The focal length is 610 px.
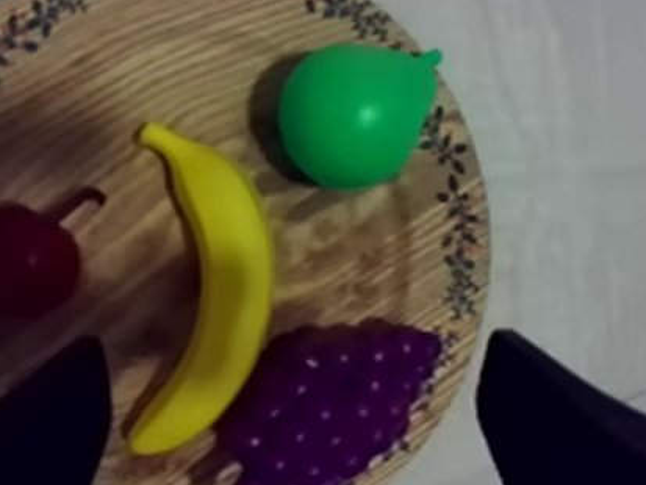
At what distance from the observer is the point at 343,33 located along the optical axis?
316 millimetres

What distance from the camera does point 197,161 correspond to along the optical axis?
0.272 metres

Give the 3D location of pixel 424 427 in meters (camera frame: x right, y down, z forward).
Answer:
(0.060, 0.107, 0.337)

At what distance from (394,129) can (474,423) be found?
196mm

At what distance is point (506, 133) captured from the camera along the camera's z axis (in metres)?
0.370

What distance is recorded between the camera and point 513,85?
1.225ft

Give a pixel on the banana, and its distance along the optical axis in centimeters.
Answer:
(216, 298), 27.2 centimeters

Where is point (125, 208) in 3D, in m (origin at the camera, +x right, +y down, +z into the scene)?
(-0.095, -0.016, 0.283)

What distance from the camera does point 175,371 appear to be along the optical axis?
0.920 ft

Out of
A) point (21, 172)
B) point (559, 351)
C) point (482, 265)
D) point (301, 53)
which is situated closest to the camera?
point (21, 172)

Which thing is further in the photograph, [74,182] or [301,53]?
[301,53]

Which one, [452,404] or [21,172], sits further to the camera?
[452,404]

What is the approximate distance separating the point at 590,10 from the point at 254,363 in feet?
1.161

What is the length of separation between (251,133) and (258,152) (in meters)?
0.010

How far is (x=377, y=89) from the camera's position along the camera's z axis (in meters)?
0.266

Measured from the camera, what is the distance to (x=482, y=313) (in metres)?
0.345

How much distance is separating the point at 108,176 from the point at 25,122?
0.049 m

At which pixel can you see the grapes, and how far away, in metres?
(333, 407), 0.275 metres

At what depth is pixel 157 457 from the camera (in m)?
0.289
